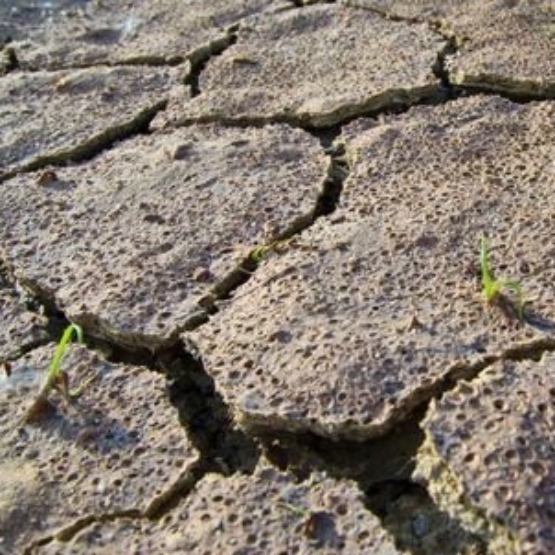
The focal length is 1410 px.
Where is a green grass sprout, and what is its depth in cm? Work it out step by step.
Position in the image: (56, 377)
Endpoints: (35, 419), (79, 326)
Span in the image = √((79 − 35)² + (419 − 326)²) = 103 px
Real span ≈ 3.6 cm
Distance from the camera = focal length × real span ÷ span in the image = 1410 × 3.6 ÷ 103 = 49.3 cm
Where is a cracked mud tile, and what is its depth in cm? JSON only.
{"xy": [550, 230], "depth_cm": 54.0}
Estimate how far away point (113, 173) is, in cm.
60.6
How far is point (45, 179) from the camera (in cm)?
60.4
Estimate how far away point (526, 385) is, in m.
0.462
